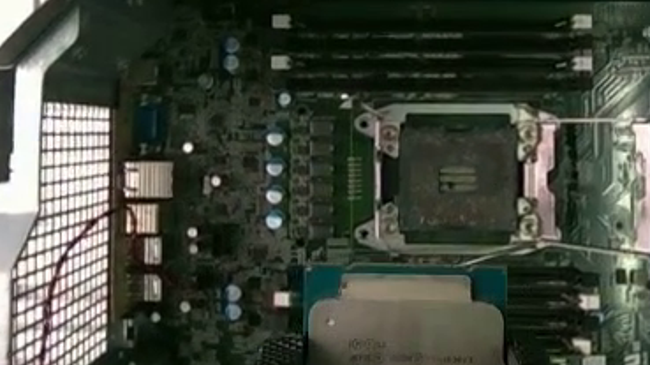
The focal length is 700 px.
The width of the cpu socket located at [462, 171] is 3.4 in.
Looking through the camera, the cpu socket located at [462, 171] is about 13.9 in away.
